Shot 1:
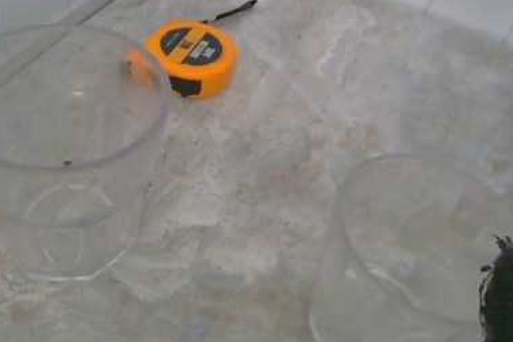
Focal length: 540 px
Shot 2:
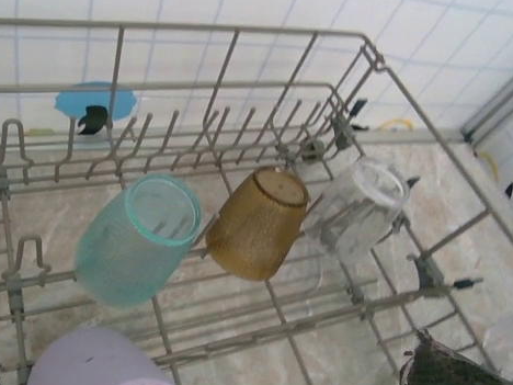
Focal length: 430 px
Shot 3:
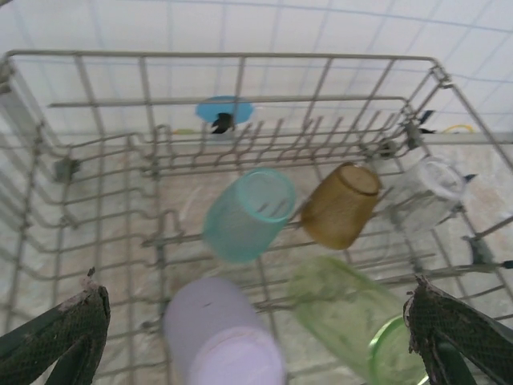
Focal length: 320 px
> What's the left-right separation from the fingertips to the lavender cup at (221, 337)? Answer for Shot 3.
2.2 cm to the left
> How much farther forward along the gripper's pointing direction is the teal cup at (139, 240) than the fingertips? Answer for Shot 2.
About 16.6 cm
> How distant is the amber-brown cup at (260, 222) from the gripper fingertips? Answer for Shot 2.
About 24.8 cm
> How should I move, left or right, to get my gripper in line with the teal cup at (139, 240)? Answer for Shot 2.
Left
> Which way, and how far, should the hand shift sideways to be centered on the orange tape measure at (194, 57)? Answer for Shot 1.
2.1 cm to the left
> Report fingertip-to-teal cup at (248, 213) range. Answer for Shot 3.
About 17.1 cm
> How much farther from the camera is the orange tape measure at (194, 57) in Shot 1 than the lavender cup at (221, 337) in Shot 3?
15.3 cm
